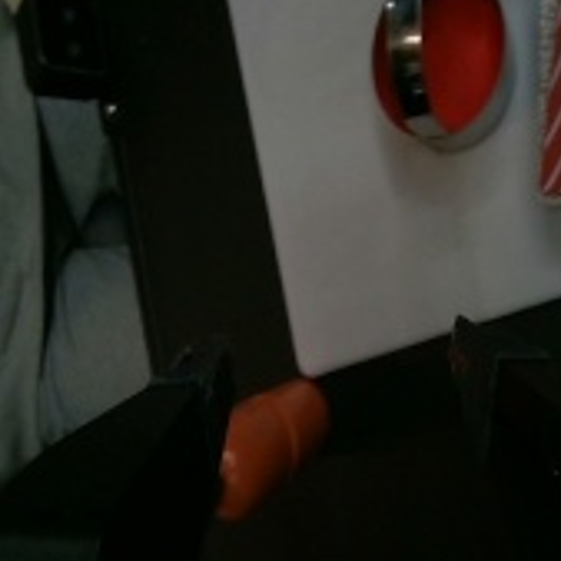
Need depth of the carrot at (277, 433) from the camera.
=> 23.2 centimetres.
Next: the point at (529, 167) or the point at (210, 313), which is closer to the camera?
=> The point at (529, 167).
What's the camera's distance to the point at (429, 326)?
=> 22.5 centimetres.
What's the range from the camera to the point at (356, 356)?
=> 24.4 centimetres.
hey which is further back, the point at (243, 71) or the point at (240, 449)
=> The point at (243, 71).
